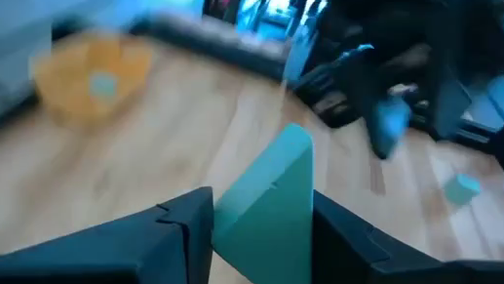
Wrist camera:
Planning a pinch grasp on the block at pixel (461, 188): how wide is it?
approximately 4.6 cm

